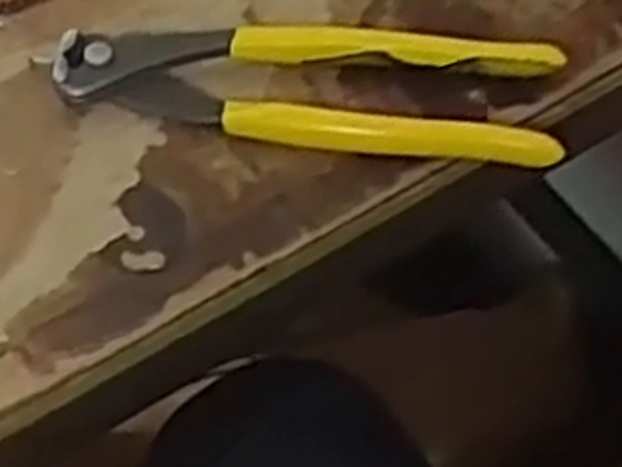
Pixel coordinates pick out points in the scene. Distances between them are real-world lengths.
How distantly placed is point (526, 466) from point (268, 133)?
2.367 feet

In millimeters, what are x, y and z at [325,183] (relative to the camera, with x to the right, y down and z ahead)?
(5, -16, 414)

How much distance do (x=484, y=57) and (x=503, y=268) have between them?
2.169 feet

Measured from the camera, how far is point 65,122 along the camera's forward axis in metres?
0.428

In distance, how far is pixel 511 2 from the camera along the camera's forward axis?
45.7 cm

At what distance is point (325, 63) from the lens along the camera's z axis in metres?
0.436

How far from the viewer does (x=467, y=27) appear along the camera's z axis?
0.453m

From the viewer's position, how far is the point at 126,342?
384mm

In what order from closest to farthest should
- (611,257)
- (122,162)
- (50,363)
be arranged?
1. (50,363)
2. (122,162)
3. (611,257)

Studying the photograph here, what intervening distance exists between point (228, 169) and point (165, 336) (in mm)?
60

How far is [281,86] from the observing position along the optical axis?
0.436m

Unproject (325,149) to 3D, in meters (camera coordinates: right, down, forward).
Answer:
(0.005, -0.027, 0.415)

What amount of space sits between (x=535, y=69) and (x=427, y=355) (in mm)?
714

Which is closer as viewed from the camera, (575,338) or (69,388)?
(69,388)

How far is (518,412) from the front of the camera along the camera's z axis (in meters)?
1.077

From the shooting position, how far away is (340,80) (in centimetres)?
43.6

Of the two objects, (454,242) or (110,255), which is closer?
(110,255)

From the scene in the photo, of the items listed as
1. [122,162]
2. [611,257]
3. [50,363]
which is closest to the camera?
[50,363]

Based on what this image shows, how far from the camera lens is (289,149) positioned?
0.417 m

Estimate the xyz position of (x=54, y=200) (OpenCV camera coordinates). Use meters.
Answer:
(-0.084, -0.011, 0.412)

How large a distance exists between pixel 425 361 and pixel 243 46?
720mm

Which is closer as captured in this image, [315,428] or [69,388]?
[69,388]

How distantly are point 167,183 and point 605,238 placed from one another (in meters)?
0.652
